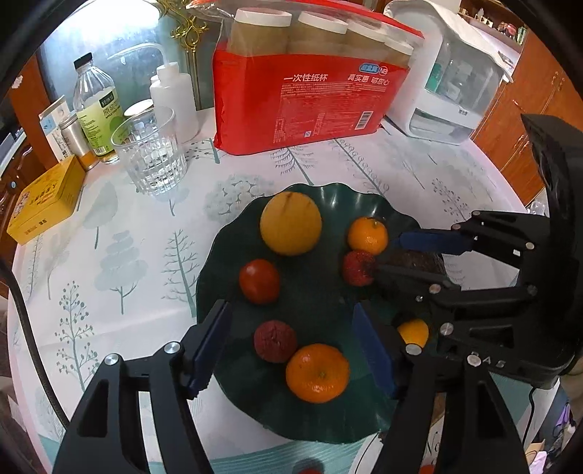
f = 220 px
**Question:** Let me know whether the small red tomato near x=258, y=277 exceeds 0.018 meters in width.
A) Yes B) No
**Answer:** A

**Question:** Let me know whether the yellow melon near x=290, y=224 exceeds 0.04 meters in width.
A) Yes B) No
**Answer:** A

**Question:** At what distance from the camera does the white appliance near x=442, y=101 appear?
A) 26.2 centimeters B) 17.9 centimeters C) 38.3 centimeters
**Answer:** A

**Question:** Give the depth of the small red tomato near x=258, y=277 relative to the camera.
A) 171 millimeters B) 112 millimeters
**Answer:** A

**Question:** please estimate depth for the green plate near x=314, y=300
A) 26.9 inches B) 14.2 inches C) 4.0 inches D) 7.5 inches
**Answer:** D

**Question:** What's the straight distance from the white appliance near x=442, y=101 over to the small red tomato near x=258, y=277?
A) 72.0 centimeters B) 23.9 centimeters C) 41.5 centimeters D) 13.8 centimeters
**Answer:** C

